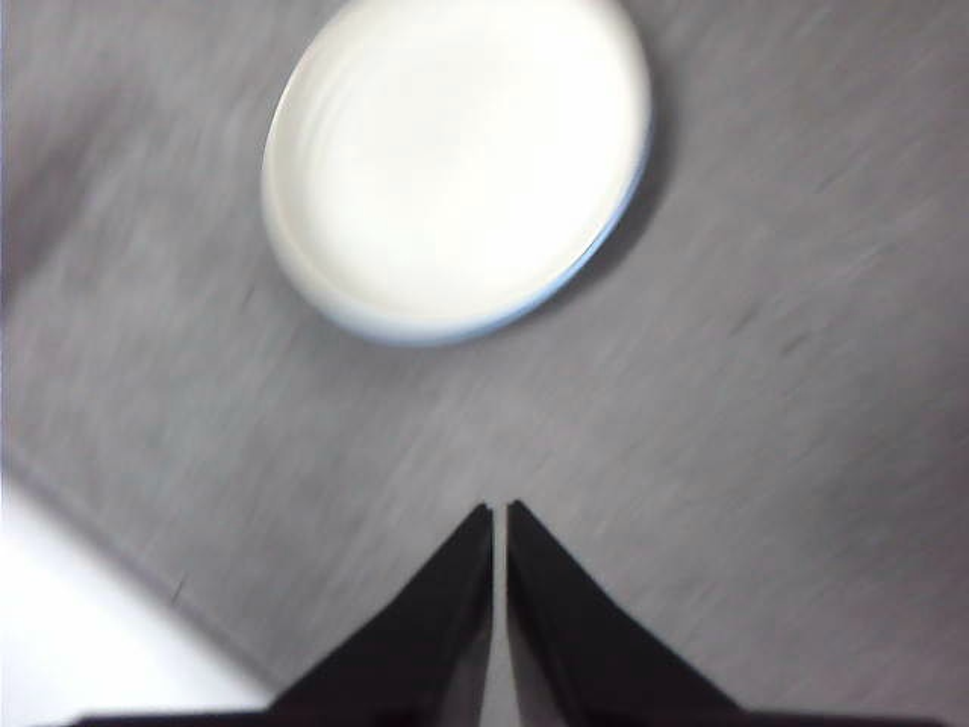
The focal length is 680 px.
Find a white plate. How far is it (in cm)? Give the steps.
Position in the image: (453, 159)
Endpoints: (262, 172), (642, 172)
Span in pixels = 642 - 262 = 380 px
Real span ≈ 20.9 cm
Distance = focal length * real span / span in pixels = 680 * 20.9 / 380 = 37.4 cm
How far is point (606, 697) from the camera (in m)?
0.068
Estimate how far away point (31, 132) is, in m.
0.503
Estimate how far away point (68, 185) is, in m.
0.475
